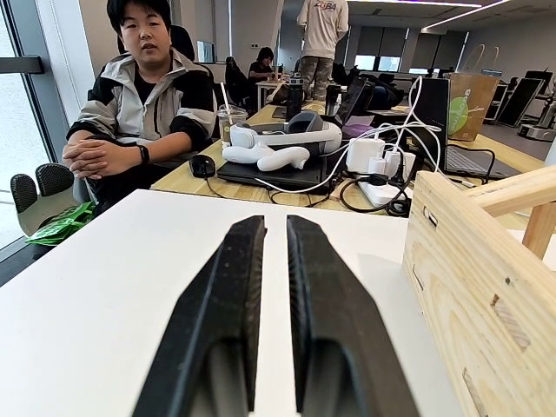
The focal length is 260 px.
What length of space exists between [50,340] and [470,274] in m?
0.367

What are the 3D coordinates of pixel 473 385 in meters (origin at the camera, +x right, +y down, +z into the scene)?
(0.141, 0.121, 0.189)

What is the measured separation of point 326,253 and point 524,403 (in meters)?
0.161

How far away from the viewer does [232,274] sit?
2.51 inches

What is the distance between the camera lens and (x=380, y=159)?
0.599 meters

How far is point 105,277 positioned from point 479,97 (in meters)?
1.424

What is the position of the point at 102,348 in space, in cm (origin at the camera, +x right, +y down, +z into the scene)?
(-16.3, 12.3, 24.5)

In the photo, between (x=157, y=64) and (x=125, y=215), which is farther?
(x=157, y=64)

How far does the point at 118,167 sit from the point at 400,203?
69.1cm

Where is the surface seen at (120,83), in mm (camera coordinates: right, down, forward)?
(-544, -460, 914)

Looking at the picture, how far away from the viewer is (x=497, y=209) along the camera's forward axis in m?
0.236

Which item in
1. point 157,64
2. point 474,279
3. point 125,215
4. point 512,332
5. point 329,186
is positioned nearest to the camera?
point 512,332

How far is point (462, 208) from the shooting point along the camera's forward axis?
0.678ft

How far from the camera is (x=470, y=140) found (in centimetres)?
117.1

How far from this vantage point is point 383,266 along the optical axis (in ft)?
1.197

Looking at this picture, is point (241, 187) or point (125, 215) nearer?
point (125, 215)

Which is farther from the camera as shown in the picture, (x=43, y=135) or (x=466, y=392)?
(x=43, y=135)

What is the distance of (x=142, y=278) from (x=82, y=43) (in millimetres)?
1274

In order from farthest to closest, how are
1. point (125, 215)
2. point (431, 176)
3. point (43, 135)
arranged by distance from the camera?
point (43, 135)
point (125, 215)
point (431, 176)

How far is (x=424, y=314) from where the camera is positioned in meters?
0.284

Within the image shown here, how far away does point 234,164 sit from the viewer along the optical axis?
65.0 cm

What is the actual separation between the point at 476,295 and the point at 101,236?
17.97 inches

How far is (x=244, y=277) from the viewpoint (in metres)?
0.063
